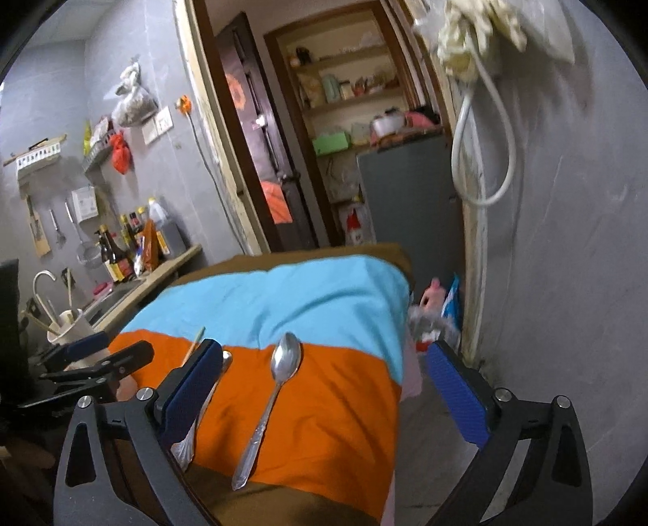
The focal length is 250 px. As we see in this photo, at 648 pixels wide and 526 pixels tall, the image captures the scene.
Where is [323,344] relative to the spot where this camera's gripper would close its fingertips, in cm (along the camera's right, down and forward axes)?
(0.1, 4.1, 12.7)

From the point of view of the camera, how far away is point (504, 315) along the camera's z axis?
0.697m

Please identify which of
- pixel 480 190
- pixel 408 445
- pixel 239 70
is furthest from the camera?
pixel 239 70

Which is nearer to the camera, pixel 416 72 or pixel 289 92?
pixel 416 72

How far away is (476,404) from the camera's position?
6.1 cm

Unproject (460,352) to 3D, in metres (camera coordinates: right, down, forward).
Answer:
(0.589, 0.348, 0.896)

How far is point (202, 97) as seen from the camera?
23.26 inches

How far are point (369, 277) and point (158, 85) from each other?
97.9 cm

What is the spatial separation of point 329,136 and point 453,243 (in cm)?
116.2

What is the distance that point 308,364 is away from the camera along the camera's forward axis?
0.771 ft

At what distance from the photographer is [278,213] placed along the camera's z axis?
1525 millimetres

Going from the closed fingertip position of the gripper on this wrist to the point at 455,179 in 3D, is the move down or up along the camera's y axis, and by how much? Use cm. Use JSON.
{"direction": "up", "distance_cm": 23.4}

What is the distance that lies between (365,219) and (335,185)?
1.503 feet

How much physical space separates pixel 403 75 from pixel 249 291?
5.974 feet

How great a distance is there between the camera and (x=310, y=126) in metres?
1.747

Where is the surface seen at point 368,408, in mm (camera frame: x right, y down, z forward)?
(40, 119, 189)

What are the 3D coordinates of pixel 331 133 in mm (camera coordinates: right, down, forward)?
(78, -1074, 1742)

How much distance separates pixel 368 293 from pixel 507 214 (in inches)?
22.29

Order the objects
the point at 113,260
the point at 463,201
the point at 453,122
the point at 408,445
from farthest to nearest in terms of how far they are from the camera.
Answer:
the point at 113,260 → the point at 408,445 → the point at 463,201 → the point at 453,122

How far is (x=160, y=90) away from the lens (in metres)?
0.578

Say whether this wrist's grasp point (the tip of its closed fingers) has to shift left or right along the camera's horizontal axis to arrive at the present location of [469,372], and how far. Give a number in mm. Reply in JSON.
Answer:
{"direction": "right", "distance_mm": 55}

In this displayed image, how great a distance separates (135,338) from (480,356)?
44.53 inches

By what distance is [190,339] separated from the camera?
0.322m

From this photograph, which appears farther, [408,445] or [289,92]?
[289,92]

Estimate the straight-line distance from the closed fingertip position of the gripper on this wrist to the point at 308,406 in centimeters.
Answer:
10.3

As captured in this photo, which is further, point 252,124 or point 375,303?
point 252,124

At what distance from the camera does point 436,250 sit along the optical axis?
1.054m
